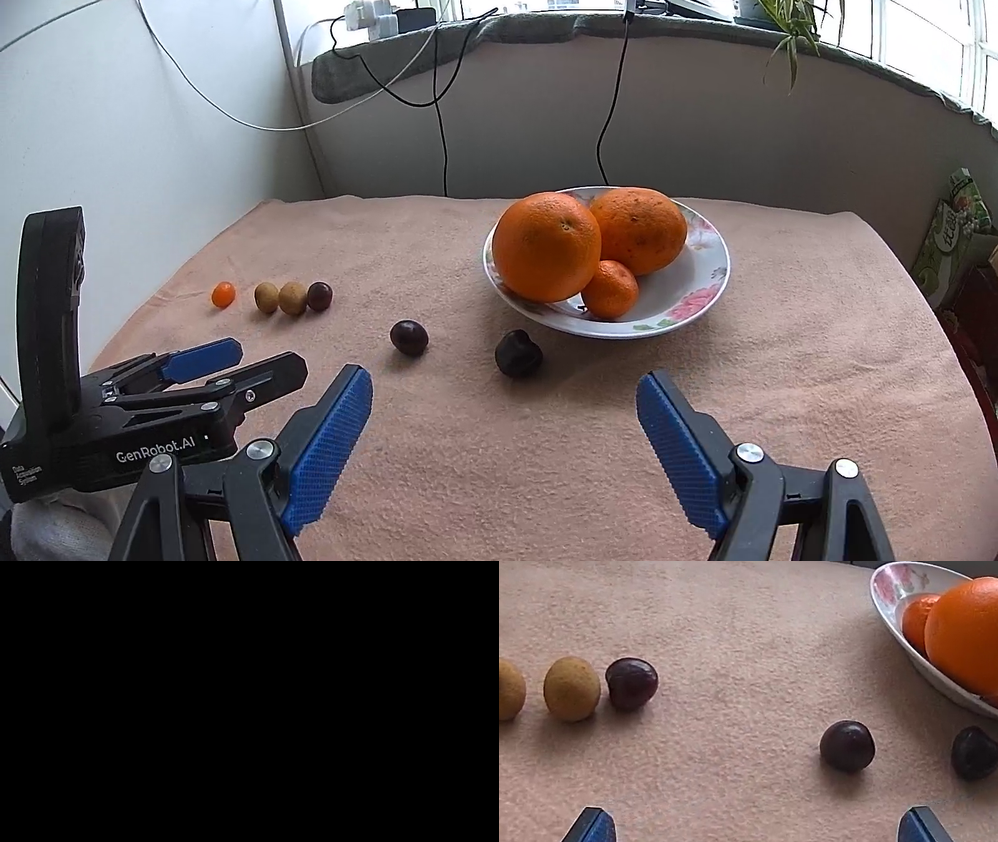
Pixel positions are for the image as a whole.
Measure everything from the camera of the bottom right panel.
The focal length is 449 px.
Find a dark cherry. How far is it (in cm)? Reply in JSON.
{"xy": [633, 683], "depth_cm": 19.3}
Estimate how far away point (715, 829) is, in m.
0.17
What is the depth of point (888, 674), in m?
0.27
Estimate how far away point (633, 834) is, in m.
0.15
